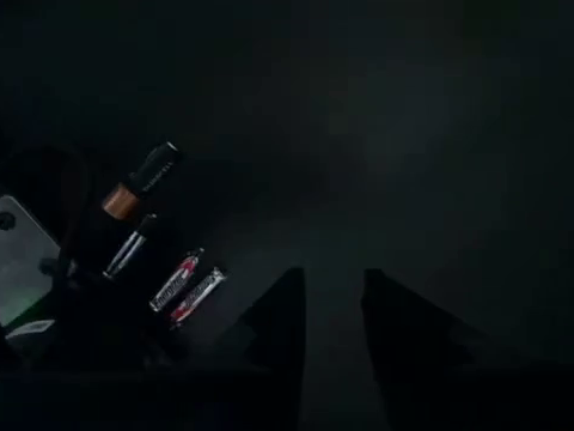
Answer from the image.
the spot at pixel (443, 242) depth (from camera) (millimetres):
235
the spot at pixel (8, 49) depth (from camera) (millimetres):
197
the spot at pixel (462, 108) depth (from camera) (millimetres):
223
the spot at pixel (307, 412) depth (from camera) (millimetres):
245
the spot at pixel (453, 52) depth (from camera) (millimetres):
218
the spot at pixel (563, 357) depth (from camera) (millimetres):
256
